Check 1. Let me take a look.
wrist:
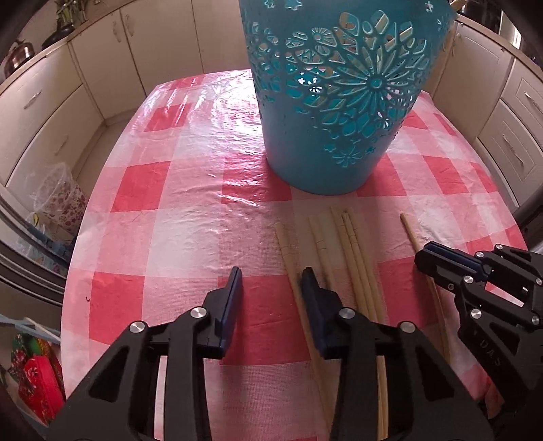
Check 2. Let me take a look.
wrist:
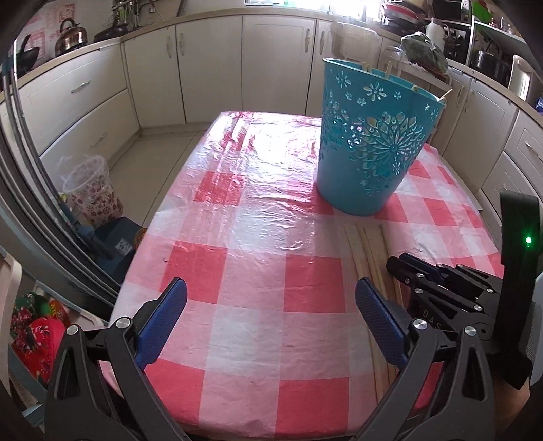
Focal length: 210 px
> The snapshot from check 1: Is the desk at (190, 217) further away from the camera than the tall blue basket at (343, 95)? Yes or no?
Yes.
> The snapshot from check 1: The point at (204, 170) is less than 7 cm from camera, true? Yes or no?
No.
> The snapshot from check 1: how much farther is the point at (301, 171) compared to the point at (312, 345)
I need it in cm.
3.7 cm.
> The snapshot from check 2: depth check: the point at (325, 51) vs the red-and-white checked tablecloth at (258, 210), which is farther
The point at (325, 51).
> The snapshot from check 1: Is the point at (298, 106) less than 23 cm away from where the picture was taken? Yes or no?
Yes.
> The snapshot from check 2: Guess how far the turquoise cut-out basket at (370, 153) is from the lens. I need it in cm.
16.4 cm.
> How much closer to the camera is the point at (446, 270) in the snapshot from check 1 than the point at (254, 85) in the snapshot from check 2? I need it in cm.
86.6 cm.
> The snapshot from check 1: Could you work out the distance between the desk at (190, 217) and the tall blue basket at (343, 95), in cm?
12.8 cm.
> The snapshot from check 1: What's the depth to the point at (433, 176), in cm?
17.0 cm.
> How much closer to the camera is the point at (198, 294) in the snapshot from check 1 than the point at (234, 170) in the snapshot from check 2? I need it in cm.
14.7 cm.
